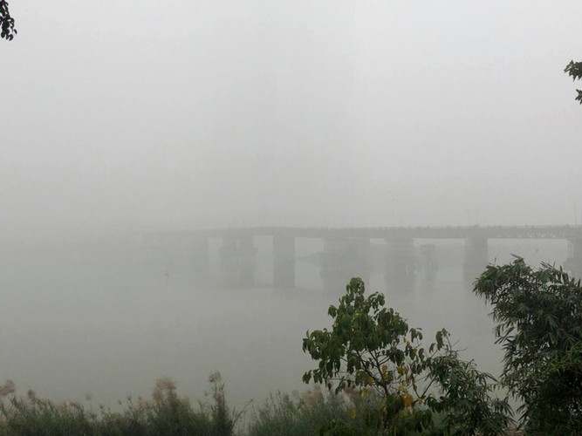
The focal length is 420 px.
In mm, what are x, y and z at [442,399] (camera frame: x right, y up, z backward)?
(1600, -1918, -4426)

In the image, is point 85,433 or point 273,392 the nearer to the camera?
point 85,433

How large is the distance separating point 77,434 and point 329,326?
21.3 meters

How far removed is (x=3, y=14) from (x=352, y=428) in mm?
6522

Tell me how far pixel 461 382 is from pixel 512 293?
126 cm

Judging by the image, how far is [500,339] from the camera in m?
5.37

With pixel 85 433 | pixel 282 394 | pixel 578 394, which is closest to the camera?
pixel 578 394

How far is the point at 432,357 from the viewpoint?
16.4 feet

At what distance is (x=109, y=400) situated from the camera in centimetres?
1669

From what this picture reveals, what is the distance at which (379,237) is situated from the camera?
129 ft

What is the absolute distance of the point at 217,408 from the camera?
9.12 metres

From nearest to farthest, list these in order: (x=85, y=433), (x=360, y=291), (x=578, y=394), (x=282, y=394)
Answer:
(x=578, y=394), (x=360, y=291), (x=85, y=433), (x=282, y=394)

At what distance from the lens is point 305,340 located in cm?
452

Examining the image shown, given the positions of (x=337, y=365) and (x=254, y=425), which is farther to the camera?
(x=254, y=425)

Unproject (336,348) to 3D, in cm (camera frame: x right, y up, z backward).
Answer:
(45, -131, -419)

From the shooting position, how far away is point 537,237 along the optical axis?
3725 centimetres

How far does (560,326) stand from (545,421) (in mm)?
1027

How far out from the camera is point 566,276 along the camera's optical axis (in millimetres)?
4889

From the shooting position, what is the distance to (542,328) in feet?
15.3

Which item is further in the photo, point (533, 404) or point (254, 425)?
point (254, 425)

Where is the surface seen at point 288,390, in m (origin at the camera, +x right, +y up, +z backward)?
(-0.11, -6.99, -16.89)

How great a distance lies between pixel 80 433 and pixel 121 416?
0.81 metres

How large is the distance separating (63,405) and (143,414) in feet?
6.31
